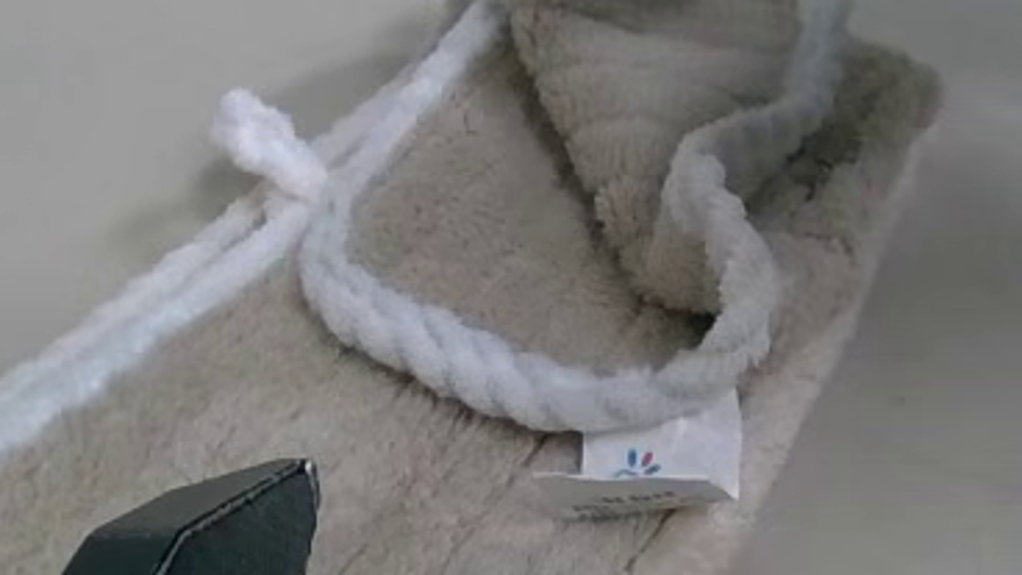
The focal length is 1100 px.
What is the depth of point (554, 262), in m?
0.193
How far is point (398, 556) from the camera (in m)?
0.145
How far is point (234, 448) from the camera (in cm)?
15.6
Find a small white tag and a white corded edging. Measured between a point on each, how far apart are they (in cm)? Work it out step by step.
Small white tag: pixel (679, 465), depth: about 15.7 cm
White corded edging: pixel (401, 329), depth: about 16.9 cm
Gap across the image: about 4.6 cm
Depth gap = 16.9 - 15.7 = 1.2 cm
Straight-line distance = sqrt(gap across the image^2 + depth gap^2) = sqrt(4.6^2 + 1.2^2) = 4.8 cm
